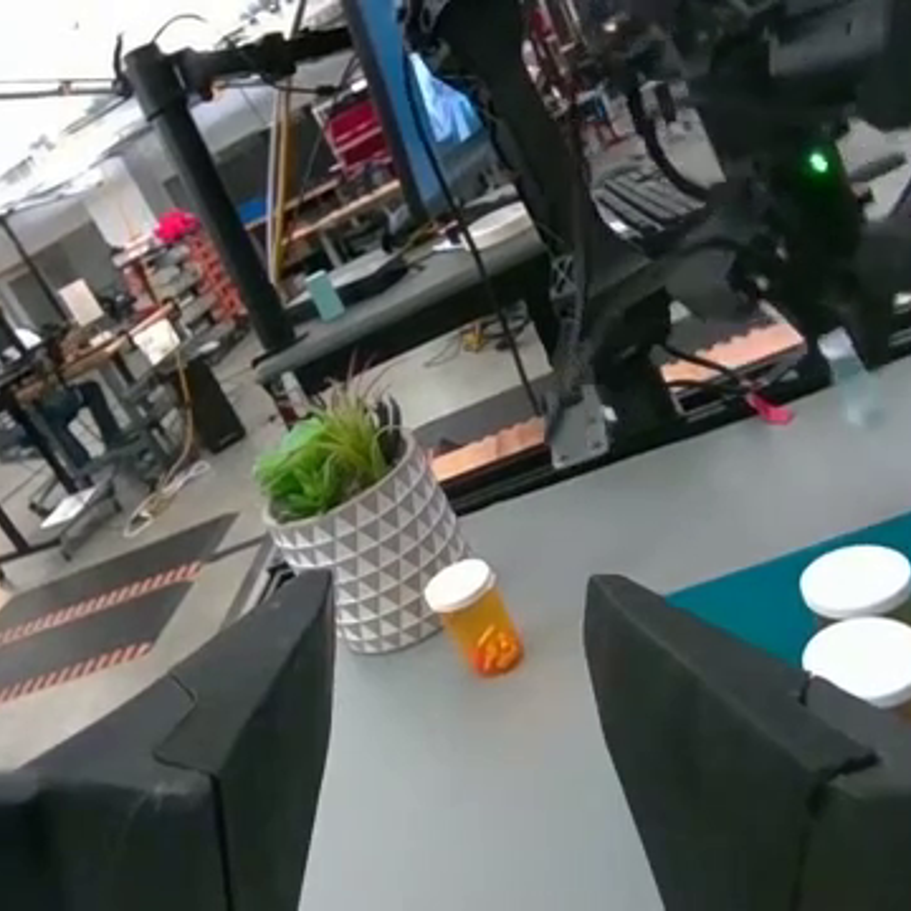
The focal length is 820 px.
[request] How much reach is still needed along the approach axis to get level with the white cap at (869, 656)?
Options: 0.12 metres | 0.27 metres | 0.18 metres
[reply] 0.18 metres
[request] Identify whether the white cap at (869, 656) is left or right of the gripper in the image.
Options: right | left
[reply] right
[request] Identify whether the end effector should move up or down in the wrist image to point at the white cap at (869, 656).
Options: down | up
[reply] down
